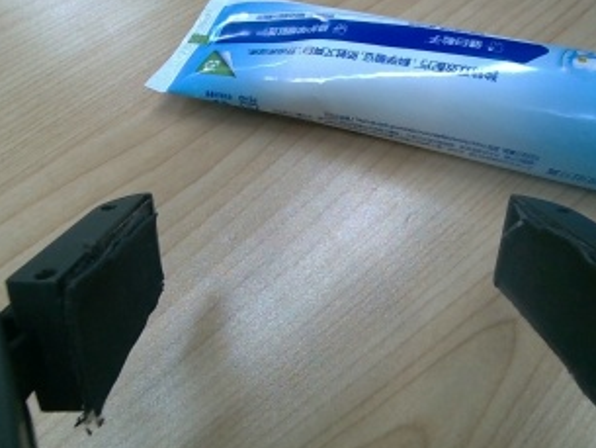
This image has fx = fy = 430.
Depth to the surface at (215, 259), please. Roughly 13.3 cm.
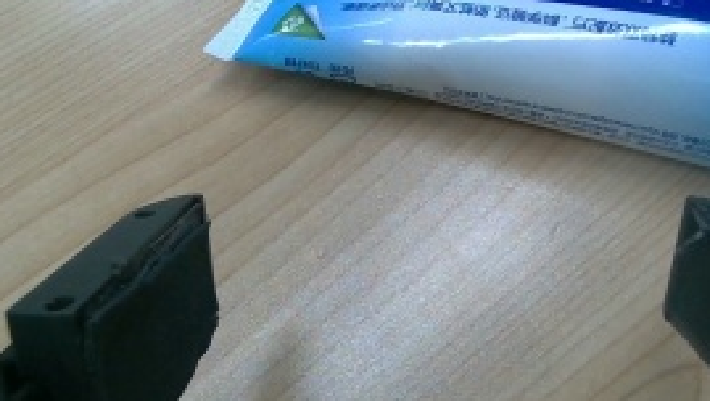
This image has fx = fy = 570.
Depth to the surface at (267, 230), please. Roughly 14.2 cm.
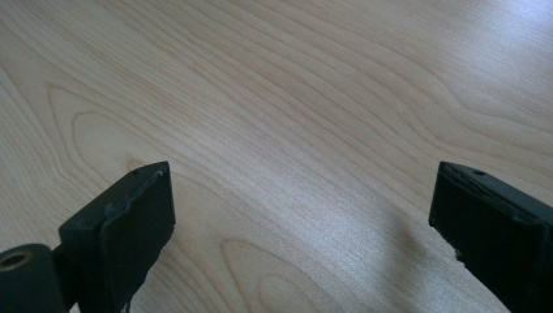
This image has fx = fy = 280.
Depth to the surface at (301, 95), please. Roughly 14.3 cm.
